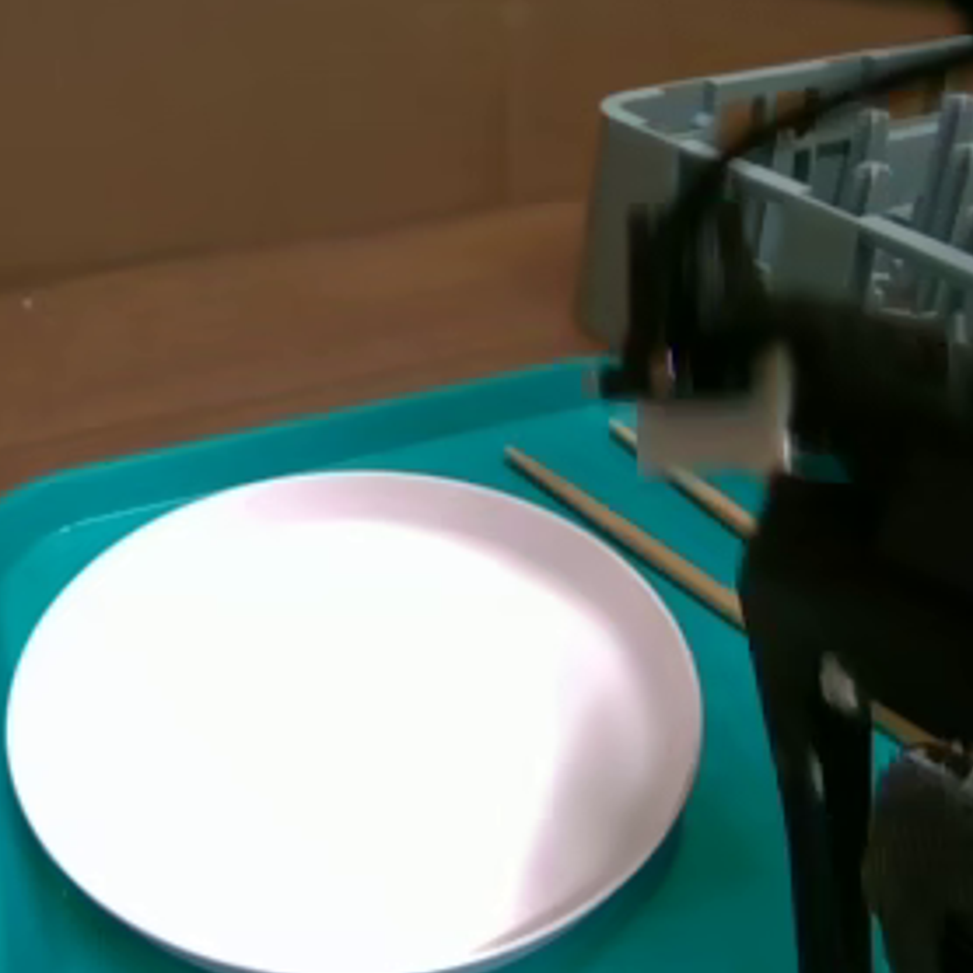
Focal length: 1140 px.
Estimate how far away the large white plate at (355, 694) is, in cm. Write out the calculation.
Physical span ≈ 17.8 cm
Edges: (8, 733), (698, 733)
Span in the image = 698 - 8 = 690 px
Distance = focal length * physical span / span in the image = 1140 * 17.8 / 690 = 29.4 cm
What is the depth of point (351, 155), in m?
0.625
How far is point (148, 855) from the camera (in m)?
0.275
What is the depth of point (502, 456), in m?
0.433
